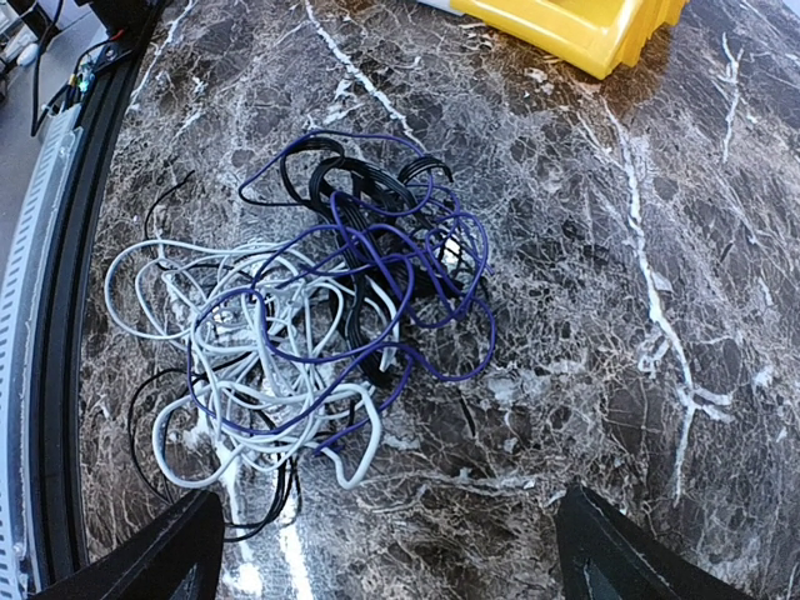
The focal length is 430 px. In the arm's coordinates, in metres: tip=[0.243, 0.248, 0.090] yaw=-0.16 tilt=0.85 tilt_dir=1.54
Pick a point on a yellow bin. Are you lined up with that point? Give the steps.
Yellow bin: at (595, 34)
Where the gripper would land, going straight down: (419, 497)
Gap right in the picture ≈ 0.116 m
Gap up in the picture ≈ 0.225 m
Picture right, in the arm's axes = (cos(yaw), sin(yaw)) = (cos(-0.16), sin(-0.16)) = (0.987, -0.159)
Picture up, in the arm's axes = (-sin(yaw), cos(yaw)) = (0.159, 0.987)
Move = gap right · picture right + gap up · picture up = 0.116 · (0.987, -0.159) + 0.225 · (0.159, 0.987) = (0.150, 0.204) m
Target = tip + move = (0.243, 0.248) + (0.150, 0.204) = (0.393, 0.452) m
Distance to move = √(0.150² + 0.204²) = 0.253 m
Lined up (within 0.02 m)? 0.253 ≥ 0.02, so no
